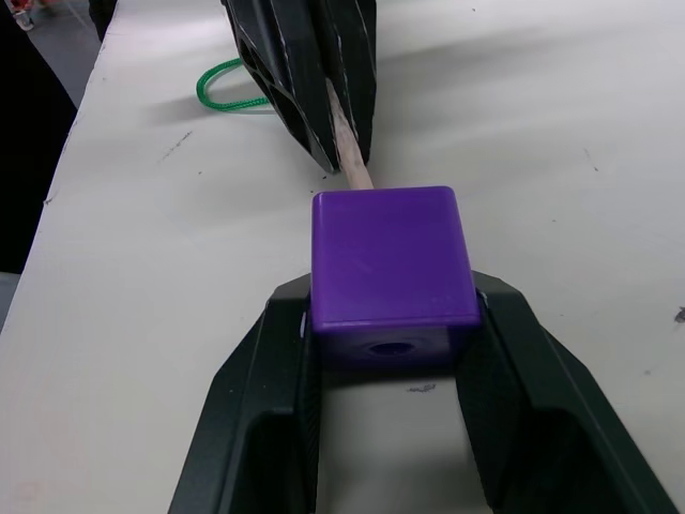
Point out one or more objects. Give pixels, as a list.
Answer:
- lace (203, 89)

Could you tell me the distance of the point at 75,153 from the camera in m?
0.149

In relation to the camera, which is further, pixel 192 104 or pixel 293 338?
pixel 192 104

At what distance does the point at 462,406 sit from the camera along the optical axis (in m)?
0.077

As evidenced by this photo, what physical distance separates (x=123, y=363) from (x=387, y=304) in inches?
2.66

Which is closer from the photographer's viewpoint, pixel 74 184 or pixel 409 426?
pixel 409 426

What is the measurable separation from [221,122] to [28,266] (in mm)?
76

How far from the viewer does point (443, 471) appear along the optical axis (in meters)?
0.078

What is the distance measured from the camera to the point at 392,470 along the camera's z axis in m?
0.081

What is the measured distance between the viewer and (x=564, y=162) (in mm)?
123

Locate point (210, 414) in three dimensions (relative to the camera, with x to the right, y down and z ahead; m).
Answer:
(-0.019, 0.023, 0.060)

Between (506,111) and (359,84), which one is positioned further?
(506,111)

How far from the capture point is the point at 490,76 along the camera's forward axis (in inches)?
5.99

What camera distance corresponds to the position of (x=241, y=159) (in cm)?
13.7

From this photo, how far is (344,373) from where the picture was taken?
0.279 feet

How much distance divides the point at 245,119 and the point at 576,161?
110 mm

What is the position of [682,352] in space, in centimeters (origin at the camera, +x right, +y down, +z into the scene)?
(7.3, 2.1, 8.8)

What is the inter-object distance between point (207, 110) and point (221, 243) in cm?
6.7
